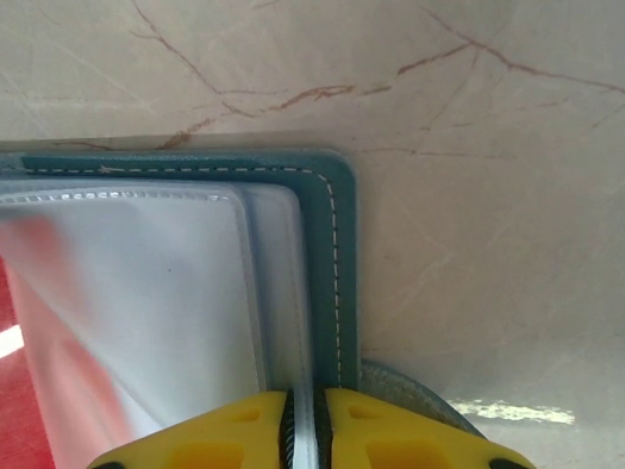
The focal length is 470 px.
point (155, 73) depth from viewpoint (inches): 2.8
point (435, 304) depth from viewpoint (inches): 3.3
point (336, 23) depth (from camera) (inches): 2.5
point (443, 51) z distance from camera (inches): 2.5
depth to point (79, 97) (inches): 3.0
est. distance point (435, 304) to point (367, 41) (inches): 1.8
